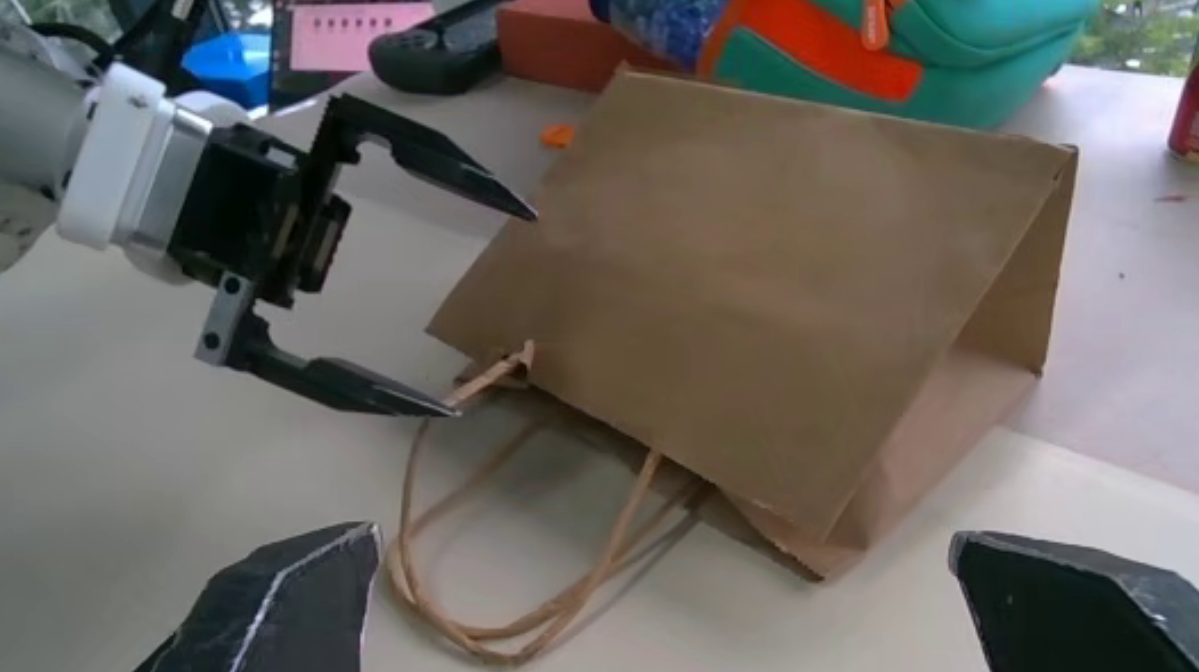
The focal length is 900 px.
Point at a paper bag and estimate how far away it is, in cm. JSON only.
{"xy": [796, 294], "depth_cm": 30.1}
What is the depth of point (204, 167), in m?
0.279
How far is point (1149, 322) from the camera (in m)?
0.370
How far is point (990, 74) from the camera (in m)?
0.448
